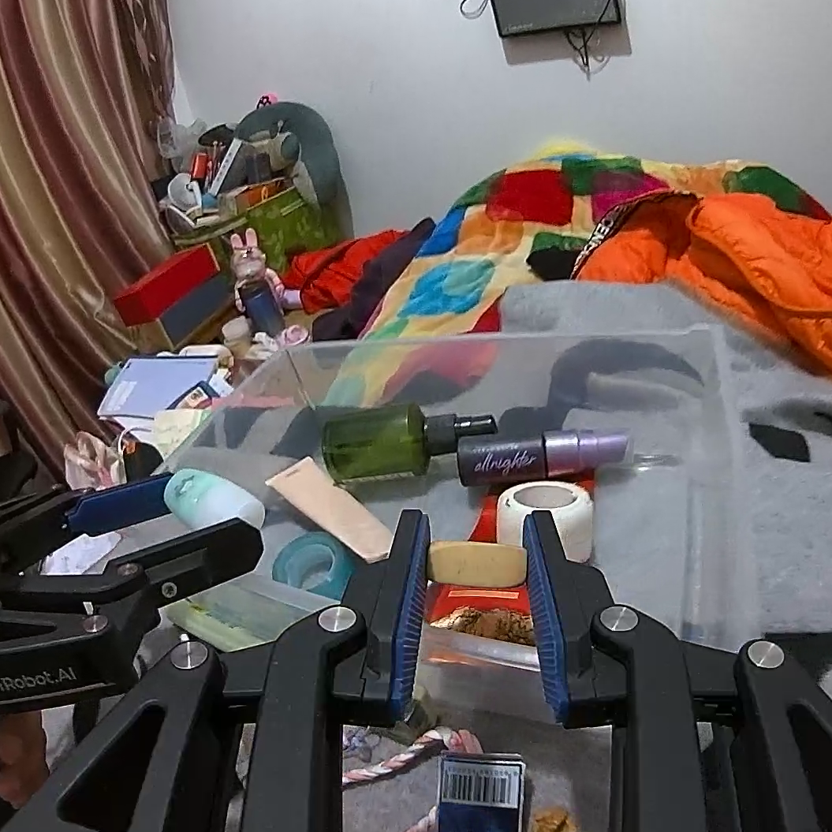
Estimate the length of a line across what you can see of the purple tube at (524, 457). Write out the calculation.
Real span ≈ 8.5 cm
Opposite edges: (458, 463), (627, 449)
Span in the image = √((627 − 458)² + (463 − 449)²) = 170 px
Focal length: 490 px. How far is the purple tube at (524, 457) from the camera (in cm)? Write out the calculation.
Distance from the camera = focal length × real span ÷ span in the image = 490 × 8.5 ÷ 170 = 24.5 cm
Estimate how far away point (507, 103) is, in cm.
145.1
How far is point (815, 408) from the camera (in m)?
0.31
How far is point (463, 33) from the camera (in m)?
1.31
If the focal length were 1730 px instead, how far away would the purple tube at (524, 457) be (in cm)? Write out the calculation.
Distance from the camera = focal length × real span ÷ span in the image = 1730 × 8.5 ÷ 170 = 86.5 cm
